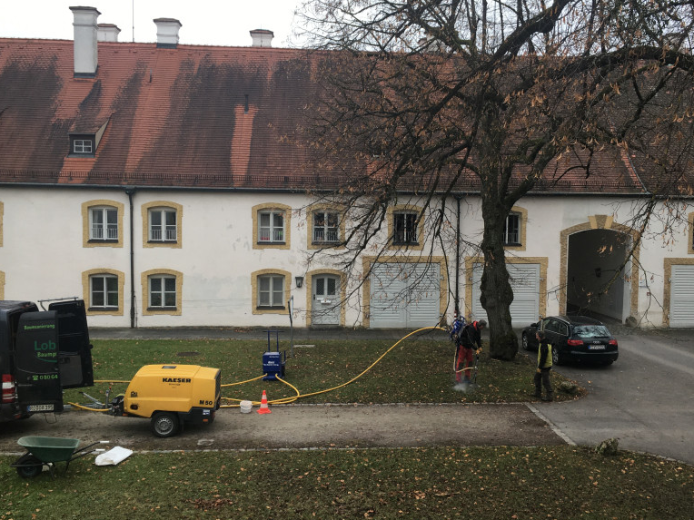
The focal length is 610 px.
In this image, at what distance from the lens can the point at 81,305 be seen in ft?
43.0

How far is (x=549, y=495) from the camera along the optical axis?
28.6 feet

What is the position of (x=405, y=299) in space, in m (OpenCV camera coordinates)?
(2.46, 1.67, 25.31)

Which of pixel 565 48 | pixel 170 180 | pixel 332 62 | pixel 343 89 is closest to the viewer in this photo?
pixel 565 48

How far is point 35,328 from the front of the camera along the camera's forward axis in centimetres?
1137

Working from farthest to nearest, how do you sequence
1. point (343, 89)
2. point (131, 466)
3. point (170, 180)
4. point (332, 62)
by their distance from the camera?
1. point (170, 180)
2. point (332, 62)
3. point (343, 89)
4. point (131, 466)

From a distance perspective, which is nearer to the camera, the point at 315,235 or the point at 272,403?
the point at 272,403

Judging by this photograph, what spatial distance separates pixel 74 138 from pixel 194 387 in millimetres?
18564

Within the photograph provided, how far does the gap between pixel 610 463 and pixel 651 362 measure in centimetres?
1066

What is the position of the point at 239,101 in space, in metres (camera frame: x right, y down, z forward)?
(-5.00, -7.40, 28.44)

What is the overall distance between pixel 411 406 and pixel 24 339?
8026mm

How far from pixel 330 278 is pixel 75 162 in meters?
11.6

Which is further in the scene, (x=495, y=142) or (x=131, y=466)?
(x=495, y=142)

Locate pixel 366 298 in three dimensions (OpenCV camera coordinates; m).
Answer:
(0.84, 1.62, 25.85)

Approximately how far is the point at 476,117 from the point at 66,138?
21752 mm

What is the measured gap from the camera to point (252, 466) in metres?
10.0

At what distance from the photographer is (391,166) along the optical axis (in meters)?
12.7

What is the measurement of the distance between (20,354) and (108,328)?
14123 millimetres

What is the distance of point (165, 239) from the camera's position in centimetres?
2534

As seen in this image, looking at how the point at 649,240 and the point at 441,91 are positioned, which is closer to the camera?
the point at 441,91

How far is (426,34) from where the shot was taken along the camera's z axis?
38.5ft

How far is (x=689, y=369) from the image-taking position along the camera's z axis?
59.9 ft

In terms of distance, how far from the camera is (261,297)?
84.8 feet
